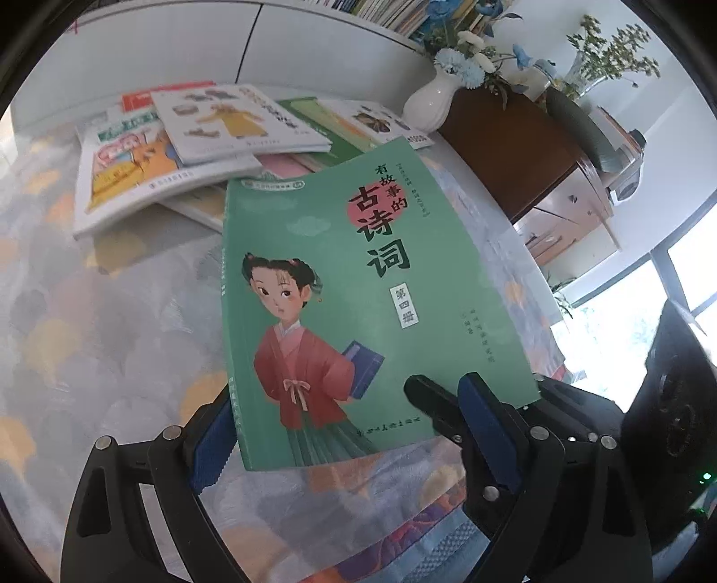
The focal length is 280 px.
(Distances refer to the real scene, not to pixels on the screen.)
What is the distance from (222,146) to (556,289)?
1.89 meters

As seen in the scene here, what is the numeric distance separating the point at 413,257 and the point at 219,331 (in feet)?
0.44

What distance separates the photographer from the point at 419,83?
49.7 cm

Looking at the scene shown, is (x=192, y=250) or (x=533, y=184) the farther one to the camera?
(x=533, y=184)

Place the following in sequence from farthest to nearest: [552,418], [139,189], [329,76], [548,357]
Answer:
[329,76] → [548,357] → [139,189] → [552,418]

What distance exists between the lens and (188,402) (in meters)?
0.14

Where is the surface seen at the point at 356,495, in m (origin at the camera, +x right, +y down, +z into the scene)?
(0.000, 0.133, 0.151)

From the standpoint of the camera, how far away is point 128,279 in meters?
0.15

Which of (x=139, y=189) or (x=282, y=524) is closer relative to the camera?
(x=282, y=524)

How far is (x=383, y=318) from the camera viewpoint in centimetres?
15.9

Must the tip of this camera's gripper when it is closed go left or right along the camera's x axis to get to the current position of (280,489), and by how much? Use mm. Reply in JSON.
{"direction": "left", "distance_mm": 46}

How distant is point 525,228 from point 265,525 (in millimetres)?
775

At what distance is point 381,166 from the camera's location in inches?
8.20

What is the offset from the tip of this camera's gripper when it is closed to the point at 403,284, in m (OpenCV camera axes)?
(0.029, -0.043, 0.035)

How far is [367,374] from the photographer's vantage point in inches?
5.78

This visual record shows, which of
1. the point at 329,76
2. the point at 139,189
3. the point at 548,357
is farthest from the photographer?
the point at 329,76

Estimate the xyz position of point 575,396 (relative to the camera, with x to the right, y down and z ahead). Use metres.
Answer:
(0.146, 0.065, 0.131)

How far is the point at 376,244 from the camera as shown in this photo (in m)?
0.18

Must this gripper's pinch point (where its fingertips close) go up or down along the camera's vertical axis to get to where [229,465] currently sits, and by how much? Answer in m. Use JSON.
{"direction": "down", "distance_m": 0.064}

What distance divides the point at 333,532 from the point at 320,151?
0.35 metres

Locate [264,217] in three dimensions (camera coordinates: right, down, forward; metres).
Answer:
(-0.069, -0.061, 0.193)

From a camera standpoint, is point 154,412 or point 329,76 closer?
point 154,412

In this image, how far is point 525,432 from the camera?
65mm

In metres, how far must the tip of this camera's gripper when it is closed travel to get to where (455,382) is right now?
0.05

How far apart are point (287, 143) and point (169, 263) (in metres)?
0.17

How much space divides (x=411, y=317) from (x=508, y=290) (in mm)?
277

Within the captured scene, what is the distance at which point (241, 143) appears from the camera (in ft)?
0.69
